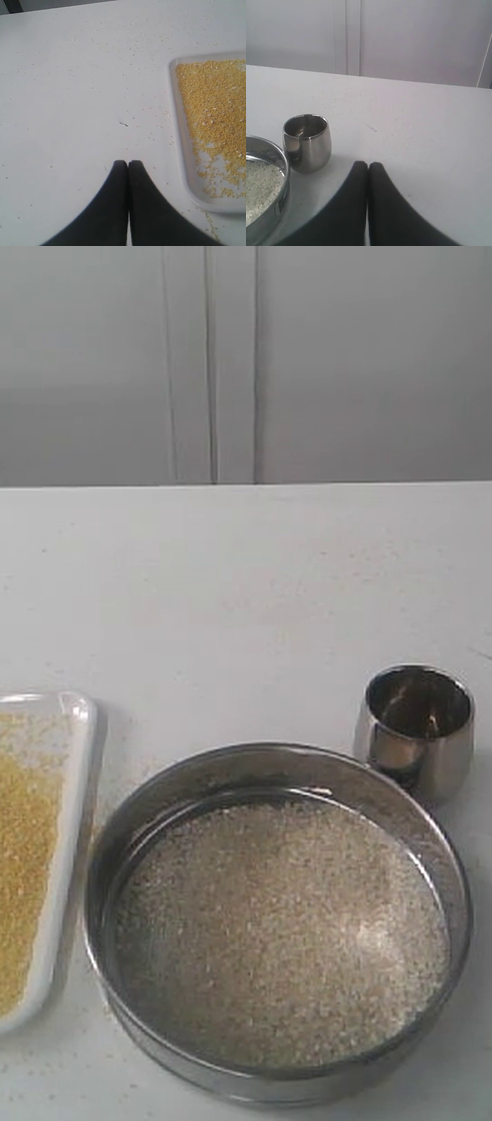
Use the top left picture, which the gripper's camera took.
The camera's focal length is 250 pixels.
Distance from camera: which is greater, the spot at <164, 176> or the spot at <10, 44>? The spot at <10, 44>.
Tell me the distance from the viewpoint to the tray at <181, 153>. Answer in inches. 11in.
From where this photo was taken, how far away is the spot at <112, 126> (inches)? 13in.
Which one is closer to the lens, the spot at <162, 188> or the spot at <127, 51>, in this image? The spot at <162, 188>.
